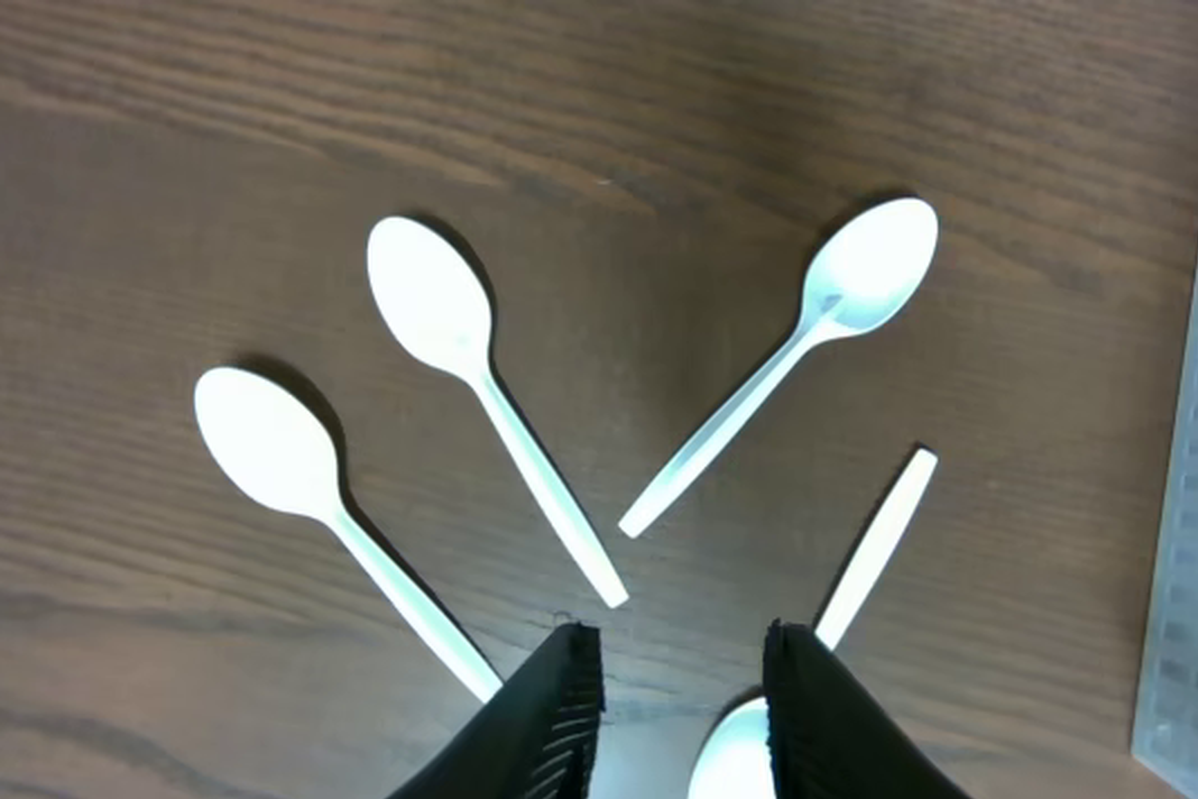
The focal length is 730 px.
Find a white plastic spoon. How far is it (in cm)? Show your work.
Location: (871, 261)
Opposite edges: (624, 515), (929, 210)
Span in pixels = sqrt((929 - 624)**2 + (515 - 210)**2) = 431 px
True span ~ 16.4 cm
Distance = focal length * true span / span in pixels = 730 * 16.4 / 431 = 27.8 cm
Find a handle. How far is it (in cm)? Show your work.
Location: (546, 483)
Opposite edges: (481, 379), (619, 604)
Span in pixels = sqrt((619 - 481)**2 + (604 - 379)**2) = 264 px
True span ~ 10.0 cm
Distance = focal length * true span / span in pixels = 730 * 10.0 / 264 = 27.7 cm
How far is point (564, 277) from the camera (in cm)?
28.9
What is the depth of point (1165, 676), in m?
0.260
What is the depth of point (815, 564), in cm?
27.7
